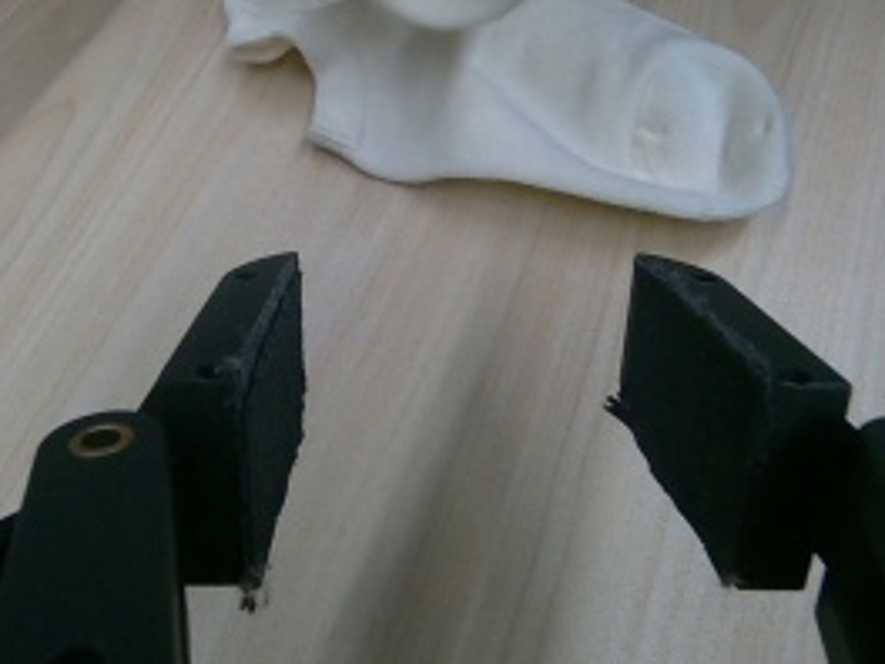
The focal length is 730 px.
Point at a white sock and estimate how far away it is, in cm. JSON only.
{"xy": [581, 102], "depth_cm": 19.7}
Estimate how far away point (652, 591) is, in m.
0.143
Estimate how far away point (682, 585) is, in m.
0.144
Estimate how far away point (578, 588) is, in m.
0.144
